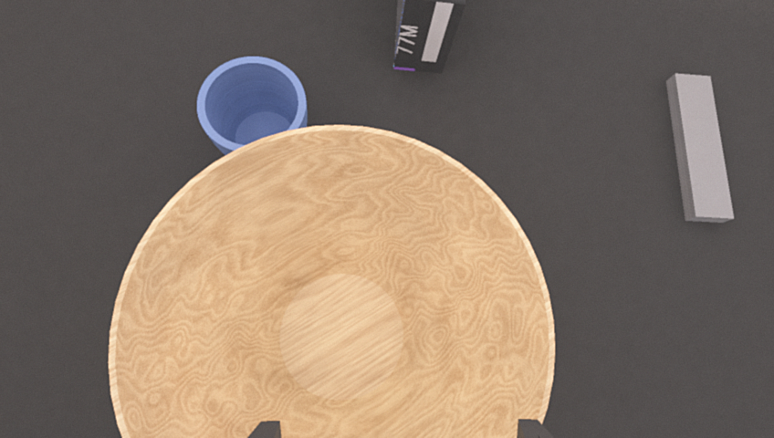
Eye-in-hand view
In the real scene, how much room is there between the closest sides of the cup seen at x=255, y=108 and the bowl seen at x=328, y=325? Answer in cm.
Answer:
3.4
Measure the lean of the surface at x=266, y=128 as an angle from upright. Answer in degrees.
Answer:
90
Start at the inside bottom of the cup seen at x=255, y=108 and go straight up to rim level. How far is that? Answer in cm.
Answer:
5.2
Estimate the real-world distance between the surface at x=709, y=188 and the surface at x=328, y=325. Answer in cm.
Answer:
30.3
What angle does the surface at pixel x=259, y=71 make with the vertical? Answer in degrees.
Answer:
2
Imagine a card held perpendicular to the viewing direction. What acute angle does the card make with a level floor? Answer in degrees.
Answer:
16
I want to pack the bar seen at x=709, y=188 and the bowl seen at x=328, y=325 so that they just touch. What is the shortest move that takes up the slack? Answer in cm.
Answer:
19.3
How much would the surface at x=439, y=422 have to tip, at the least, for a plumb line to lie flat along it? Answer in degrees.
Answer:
31
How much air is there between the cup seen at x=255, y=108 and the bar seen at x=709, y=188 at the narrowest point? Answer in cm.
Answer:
29.0
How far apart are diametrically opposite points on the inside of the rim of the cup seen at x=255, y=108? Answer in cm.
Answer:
5.9
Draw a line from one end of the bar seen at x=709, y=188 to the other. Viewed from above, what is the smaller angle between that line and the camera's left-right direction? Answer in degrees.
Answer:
88
